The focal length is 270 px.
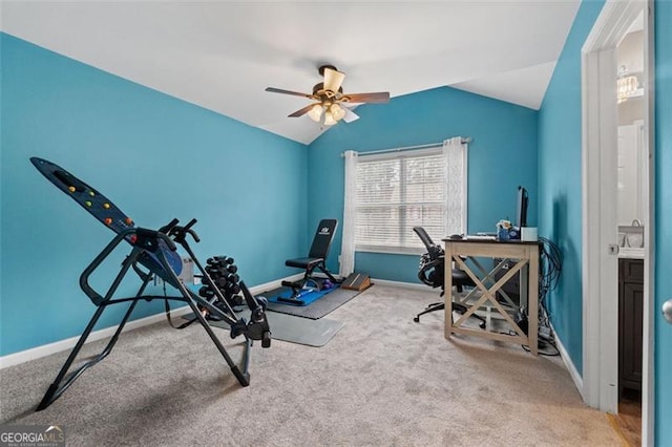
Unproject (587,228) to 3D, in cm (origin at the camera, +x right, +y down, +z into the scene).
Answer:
(146, 3, 157)

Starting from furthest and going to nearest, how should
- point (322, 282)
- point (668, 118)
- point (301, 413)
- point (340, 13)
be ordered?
point (322, 282)
point (340, 13)
point (301, 413)
point (668, 118)

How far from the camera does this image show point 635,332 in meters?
1.55

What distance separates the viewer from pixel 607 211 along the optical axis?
1.52m

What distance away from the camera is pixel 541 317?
8.97 ft

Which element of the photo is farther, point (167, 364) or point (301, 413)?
point (167, 364)

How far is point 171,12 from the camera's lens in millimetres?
1896

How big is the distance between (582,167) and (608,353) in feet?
3.56

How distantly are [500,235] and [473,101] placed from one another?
250 centimetres

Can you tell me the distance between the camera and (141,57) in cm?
237

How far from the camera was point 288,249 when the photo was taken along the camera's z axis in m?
4.87

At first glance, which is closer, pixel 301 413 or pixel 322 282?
pixel 301 413

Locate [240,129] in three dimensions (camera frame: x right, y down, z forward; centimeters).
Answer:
(-138, -137, 393)

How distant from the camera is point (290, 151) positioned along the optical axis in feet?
16.0

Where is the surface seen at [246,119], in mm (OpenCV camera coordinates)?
(-1279, -1489, 3846)

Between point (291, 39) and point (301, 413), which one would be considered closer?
point (301, 413)

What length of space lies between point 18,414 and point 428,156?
473cm

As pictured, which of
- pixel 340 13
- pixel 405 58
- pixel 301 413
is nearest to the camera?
pixel 301 413

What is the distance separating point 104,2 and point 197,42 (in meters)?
0.59

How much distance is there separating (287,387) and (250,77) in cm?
284

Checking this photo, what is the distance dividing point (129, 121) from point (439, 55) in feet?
10.0

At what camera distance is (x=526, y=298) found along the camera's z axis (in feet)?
8.84

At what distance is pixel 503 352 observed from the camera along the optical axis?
2.25 meters
